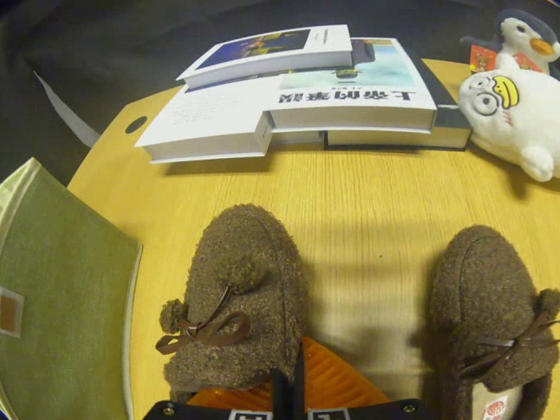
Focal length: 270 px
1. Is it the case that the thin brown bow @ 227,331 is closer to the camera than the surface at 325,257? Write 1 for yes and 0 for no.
1
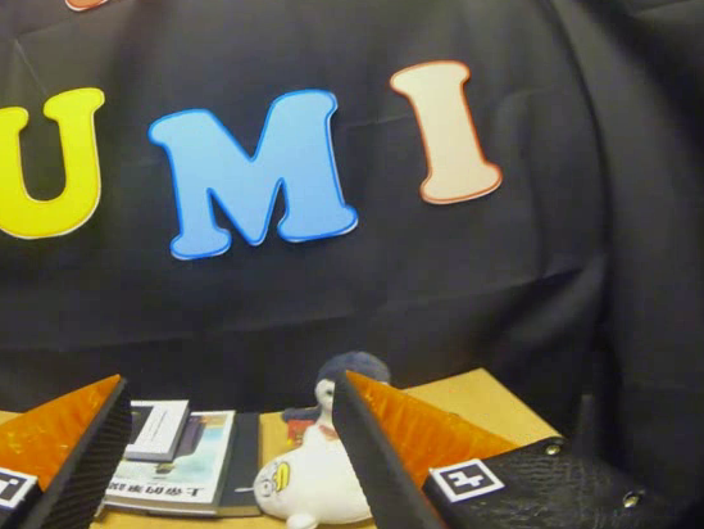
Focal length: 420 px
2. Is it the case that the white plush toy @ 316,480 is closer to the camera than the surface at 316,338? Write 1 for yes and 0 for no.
1
